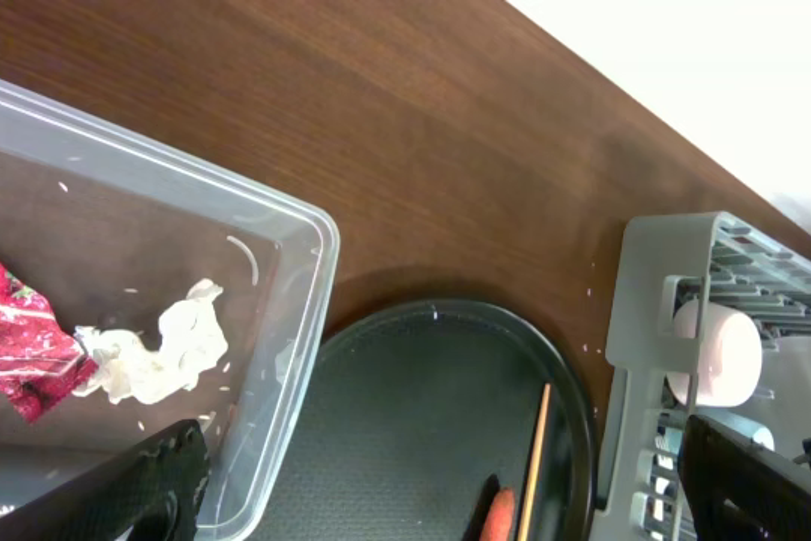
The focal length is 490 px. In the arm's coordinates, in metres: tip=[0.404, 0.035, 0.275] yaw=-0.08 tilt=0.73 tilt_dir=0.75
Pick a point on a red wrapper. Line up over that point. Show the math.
Red wrapper: at (27, 359)
Spot straight below the gripper: (235, 338)
Gap right in the picture ≈ -0.110 m
Gap up in the picture ≈ -0.008 m
Picture right, in the arm's axes = (cos(yaw), sin(yaw)) = (cos(-0.08), sin(-0.08)) = (0.997, -0.080)
Picture up, in the arm's axes = (-sin(yaw), cos(yaw)) = (0.080, 0.997)
Move = gap right × picture right + gap up × picture up = -0.110 × (0.997, -0.080) + (-0.008) × (0.080, 0.997) = (-0.110, 0.001) m
New position = tip + move = (0.404, 0.035) + (-0.110, 0.001) = (0.294, 0.036) m
Distance to move = √((-0.110)² + 0.001²) = 0.110 m
Lined up before the move (within 0.02 m)? 0.110 ≥ 0.02, so no
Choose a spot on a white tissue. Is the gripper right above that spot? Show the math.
White tissue: at (140, 373)
Spot straight below the gripper: (235, 338)
Gap right in the picture ≈ -0.056 m
Gap up in the picture ≈ -0.019 m
Picture right, in the arm's axes = (cos(yaw), sin(yaw)) = (cos(-0.08), sin(-0.08)) = (0.997, -0.080)
Picture up, in the arm's axes = (-sin(yaw), cos(yaw)) = (0.080, 0.997)
Move = gap right × picture right + gap up × picture up = -0.056 × (0.997, -0.080) + (-0.019) × (0.080, 0.997) = (-0.057, -0.014) m
New position = tip + move = (0.404, 0.035) + (-0.057, -0.014) = (0.347, 0.021) m
Distance to move = √((-0.057)² + (-0.014)²) = 0.059 m
Lined up (within 0.02 m)? 0.059 ≥ 0.02, so no
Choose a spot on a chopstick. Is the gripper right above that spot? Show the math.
Chopstick: at (544, 403)
Spot straight below the gripper: (235, 338)
Gap right in the picture ≈ 0.287 m
Gap up in the picture ≈ -0.073 m
Picture right, in the arm's axes = (cos(yaw), sin(yaw)) = (cos(-0.08), sin(-0.08)) = (0.997, -0.080)
Picture up, in the arm's axes = (-sin(yaw), cos(yaw)) = (0.080, 0.997)
Move = gap right × picture right + gap up × picture up = 0.287 × (0.997, -0.080) + (-0.073) × (0.080, 0.997) = (0.280, -0.096) m
New position = tip + move = (0.404, 0.035) + (0.280, -0.096) = (0.684, -0.061) m
Distance to move = √(0.280² + (-0.096)²) = 0.296 m
Lined up (within 0.02 m)? 0.296 ≥ 0.02, so no
